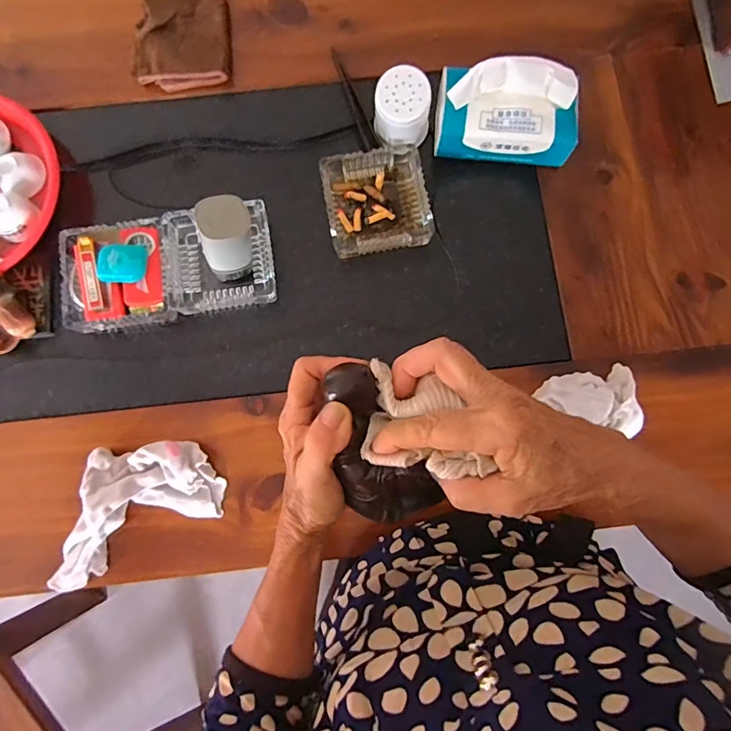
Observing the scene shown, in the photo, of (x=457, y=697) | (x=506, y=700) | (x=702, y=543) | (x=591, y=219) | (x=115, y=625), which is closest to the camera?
(x=506, y=700)

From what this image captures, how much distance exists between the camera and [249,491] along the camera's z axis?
521mm

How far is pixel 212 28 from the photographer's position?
23.16 inches

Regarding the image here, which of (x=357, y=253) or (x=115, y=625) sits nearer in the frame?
(x=357, y=253)

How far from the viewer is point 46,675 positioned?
3.719 ft

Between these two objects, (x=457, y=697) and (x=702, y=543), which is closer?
(x=457, y=697)

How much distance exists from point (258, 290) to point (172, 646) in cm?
108.7

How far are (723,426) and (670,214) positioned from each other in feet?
0.86

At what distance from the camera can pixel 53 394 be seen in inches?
21.79

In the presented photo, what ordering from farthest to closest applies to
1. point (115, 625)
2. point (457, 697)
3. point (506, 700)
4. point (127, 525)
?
1. point (115, 625)
2. point (127, 525)
3. point (457, 697)
4. point (506, 700)

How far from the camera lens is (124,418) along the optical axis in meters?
0.55

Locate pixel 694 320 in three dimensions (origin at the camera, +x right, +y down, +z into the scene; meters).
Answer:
(0.390, -0.054, 0.553)

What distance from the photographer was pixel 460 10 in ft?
2.07

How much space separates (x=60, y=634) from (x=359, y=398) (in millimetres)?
1318

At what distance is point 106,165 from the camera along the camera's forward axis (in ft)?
2.00

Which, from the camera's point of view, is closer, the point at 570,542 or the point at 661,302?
the point at 570,542

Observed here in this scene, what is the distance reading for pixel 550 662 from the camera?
0.784 feet

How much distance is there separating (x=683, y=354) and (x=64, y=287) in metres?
0.72

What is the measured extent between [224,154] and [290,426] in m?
0.44

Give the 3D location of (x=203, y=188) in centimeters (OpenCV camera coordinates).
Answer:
(-20.5, -22.4, 59.0)

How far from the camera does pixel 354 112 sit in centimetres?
59.0

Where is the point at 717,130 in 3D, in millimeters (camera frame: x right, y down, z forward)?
(451, -300, 596)

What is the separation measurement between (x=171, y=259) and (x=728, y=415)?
26.17 inches
